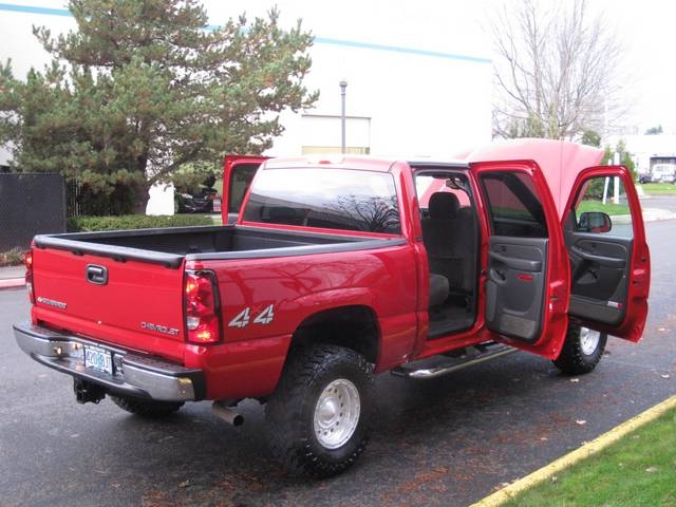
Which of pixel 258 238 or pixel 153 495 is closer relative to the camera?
pixel 153 495

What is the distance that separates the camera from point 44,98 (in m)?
14.1

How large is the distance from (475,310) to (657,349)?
3.08m

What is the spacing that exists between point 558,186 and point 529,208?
1.30 meters

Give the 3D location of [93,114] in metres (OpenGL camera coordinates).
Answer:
(-4.92, 2.80, -14.16)

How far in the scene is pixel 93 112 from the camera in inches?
561

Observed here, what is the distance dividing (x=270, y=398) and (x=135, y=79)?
1146 cm

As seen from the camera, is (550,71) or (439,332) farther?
(550,71)

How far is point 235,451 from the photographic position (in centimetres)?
465

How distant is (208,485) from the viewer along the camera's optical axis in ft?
13.6

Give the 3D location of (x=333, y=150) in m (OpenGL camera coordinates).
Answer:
(-0.20, 4.36, -29.78)

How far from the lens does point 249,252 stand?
379cm

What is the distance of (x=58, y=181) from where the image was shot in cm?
1516

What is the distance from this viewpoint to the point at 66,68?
49.0 feet

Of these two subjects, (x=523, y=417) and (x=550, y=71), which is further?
(x=550, y=71)

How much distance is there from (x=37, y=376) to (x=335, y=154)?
3.37 m

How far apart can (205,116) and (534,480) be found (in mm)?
13015

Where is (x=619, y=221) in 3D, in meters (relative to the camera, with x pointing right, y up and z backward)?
(2.39, 0.27, -5.97)

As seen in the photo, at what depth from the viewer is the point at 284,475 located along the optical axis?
4.27m

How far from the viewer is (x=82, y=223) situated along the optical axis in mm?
15562

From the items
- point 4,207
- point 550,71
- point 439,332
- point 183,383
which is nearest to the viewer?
point 183,383

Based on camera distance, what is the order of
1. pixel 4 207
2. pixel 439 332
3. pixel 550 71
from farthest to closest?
1. pixel 550 71
2. pixel 4 207
3. pixel 439 332

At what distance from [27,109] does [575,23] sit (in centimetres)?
2367
